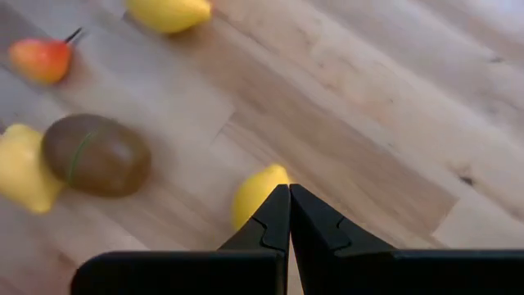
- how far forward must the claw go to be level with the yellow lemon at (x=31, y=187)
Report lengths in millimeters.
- 59 mm.
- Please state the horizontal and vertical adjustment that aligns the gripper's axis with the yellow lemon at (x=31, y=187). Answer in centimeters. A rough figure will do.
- 17 cm to the left, 3 cm down.
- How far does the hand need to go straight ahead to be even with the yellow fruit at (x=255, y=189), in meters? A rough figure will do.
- 0.05 m.
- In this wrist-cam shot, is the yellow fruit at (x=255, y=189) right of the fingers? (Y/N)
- N.
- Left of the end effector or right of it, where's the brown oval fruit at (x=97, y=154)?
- Left.
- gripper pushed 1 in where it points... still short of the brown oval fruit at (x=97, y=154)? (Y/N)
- Y.
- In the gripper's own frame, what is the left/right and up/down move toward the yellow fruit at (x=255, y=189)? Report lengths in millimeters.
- 18 mm to the left, 27 mm down.
